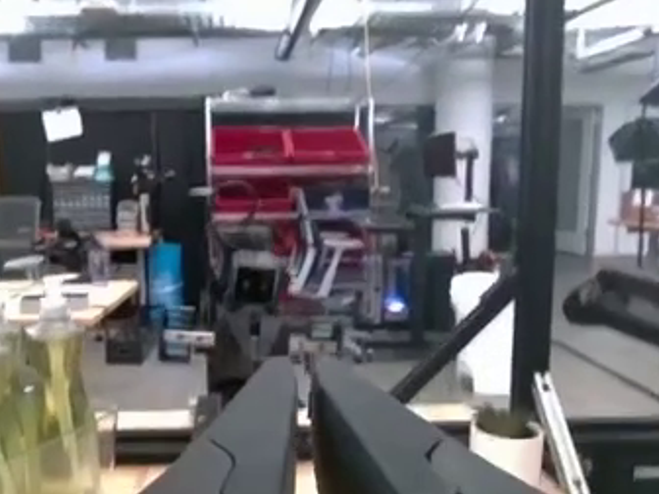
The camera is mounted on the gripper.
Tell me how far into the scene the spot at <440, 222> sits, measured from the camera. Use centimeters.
440.5
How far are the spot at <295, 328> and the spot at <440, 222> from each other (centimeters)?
385.4
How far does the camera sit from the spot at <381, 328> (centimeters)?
446.7
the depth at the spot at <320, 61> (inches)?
202.3
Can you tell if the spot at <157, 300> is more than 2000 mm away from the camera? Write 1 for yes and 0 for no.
1
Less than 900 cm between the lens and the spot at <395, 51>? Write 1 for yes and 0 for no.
1
